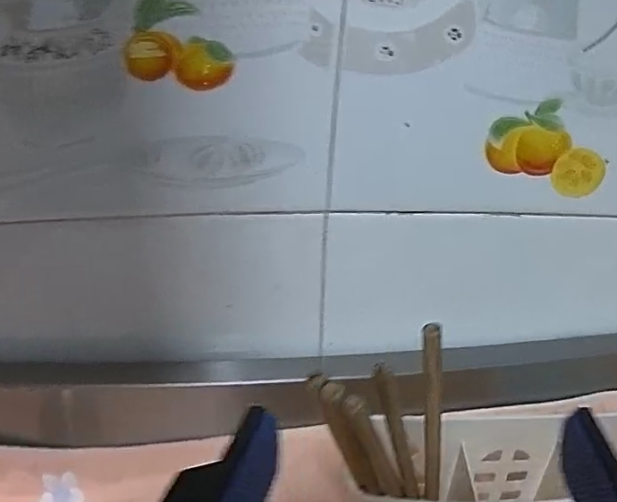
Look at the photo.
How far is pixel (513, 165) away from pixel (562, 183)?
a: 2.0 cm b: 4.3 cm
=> b: 4.3 cm
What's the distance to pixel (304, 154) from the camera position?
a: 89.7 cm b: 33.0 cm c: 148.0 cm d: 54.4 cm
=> b: 33.0 cm
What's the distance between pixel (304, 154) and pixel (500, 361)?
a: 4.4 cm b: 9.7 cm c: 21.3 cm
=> c: 21.3 cm
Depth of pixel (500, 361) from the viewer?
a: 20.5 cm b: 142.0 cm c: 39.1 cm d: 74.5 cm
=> c: 39.1 cm
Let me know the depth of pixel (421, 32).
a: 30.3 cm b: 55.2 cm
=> a: 30.3 cm
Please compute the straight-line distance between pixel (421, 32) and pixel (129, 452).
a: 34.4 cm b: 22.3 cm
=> a: 34.4 cm
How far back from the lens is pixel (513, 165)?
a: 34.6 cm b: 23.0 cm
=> a: 34.6 cm
